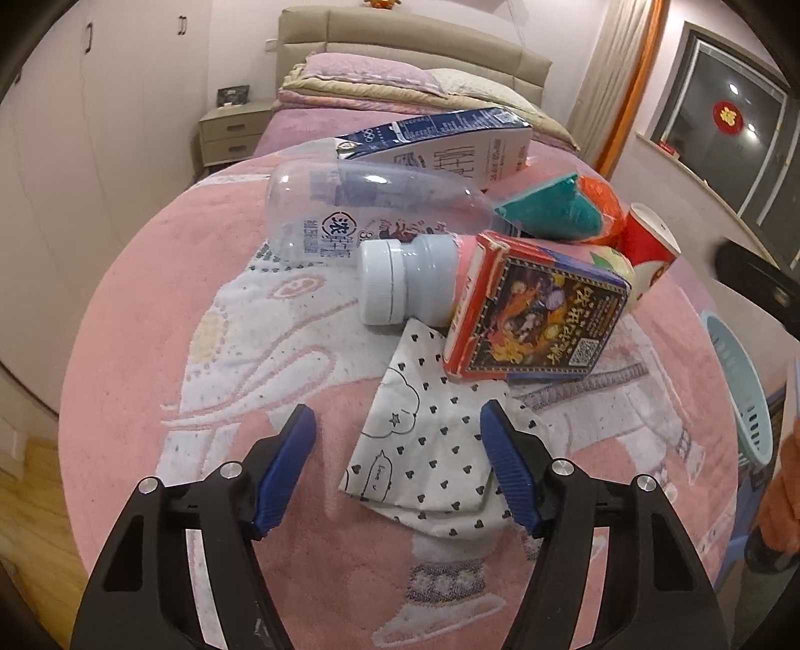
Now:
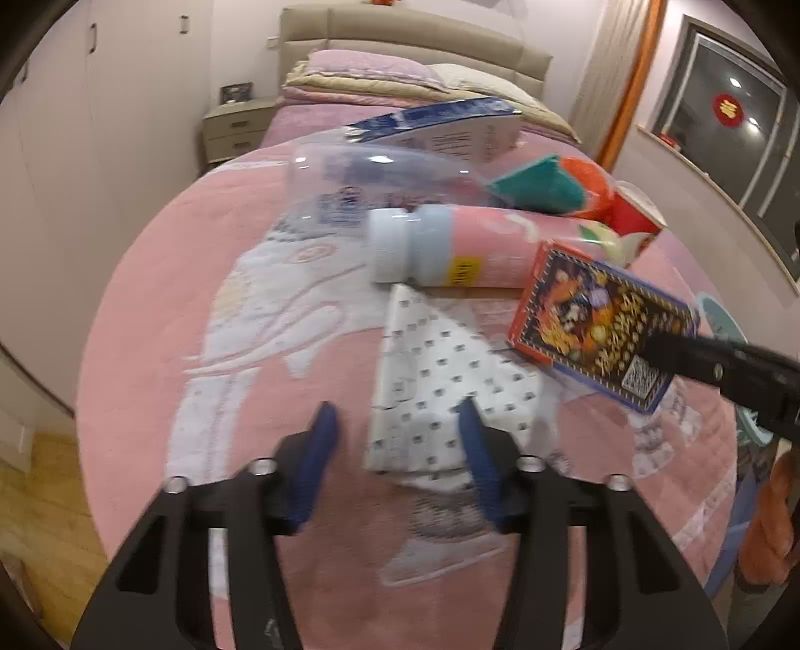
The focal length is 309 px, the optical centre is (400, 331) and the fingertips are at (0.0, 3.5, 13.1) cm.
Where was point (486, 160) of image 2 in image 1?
[492, 178]
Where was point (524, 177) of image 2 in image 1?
[536, 200]
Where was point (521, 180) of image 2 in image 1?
[532, 204]
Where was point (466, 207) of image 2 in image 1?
[471, 237]
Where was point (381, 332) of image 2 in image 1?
[373, 384]
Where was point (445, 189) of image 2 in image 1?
[448, 214]
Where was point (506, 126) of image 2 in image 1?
[515, 140]
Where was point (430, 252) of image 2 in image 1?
[430, 290]
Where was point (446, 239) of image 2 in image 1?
[449, 276]
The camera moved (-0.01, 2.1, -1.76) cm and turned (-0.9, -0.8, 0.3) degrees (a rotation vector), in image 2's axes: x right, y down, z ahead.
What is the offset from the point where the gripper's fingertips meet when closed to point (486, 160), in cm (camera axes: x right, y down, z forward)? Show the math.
Match in image 1: (492, 178)
Lens distortion: too large to triangulate
Depth ≈ 20.5 cm
Right of the camera ≈ 6.7 cm
Down from the camera ≈ -13.2 cm
From the fingertips = (right, down, depth) − fingertips = (6.7, -13.2, 20.5) − (0.0, 3.5, 13.1) = (6.7, -16.7, 7.4) cm
Would the fingertips close on that exact spot? no
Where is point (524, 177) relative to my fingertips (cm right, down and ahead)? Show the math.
Match in image 1: (536, 200)
Lens distortion: too large to triangulate
Depth ≈ 15.0 cm
Right of the camera ≈ 7.1 cm
Down from the camera ≈ -8.8 cm
From the fingertips = (right, down, depth) − fingertips = (7.1, -8.8, 15.0) − (0.0, 3.5, 13.1) = (7.1, -12.3, 1.9) cm
Would the fingertips close on that exact spot? no
